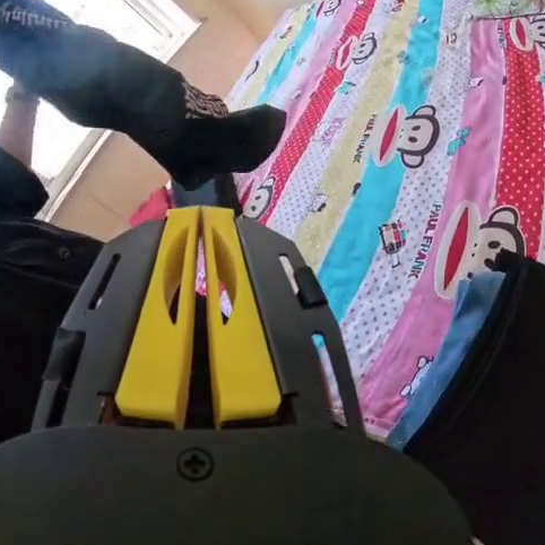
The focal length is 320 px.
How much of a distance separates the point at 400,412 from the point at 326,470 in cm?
56.8

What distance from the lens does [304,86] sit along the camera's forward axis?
113.8cm

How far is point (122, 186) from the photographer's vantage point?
169.4 centimetres

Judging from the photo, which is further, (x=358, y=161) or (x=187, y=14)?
(x=187, y=14)

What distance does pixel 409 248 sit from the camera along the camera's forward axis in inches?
26.59

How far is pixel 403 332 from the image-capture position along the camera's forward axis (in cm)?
60.0

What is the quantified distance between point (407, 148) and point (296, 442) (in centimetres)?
86.0

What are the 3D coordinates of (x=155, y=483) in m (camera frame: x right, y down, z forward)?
(-0.017, 0.036, 0.045)

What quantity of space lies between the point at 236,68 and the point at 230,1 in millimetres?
491

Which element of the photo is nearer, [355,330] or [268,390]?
[268,390]

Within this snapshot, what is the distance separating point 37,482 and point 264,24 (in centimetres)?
240.7

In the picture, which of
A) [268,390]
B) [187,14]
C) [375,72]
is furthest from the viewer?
[187,14]

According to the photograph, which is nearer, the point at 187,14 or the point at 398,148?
the point at 398,148

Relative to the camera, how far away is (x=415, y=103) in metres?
0.794

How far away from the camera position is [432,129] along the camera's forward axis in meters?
0.737

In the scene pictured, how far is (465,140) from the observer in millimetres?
670

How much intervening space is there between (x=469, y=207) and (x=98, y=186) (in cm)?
179.4

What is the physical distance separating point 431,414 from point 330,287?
38.7 cm

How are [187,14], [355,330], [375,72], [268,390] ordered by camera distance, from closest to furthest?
[268,390], [355,330], [375,72], [187,14]

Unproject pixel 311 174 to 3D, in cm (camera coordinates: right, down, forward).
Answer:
(12.3, -28.4, 91.8)

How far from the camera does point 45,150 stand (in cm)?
152.7

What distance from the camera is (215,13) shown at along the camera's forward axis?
1642 millimetres

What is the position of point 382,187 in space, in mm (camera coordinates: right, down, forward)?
(284, -202, 769)
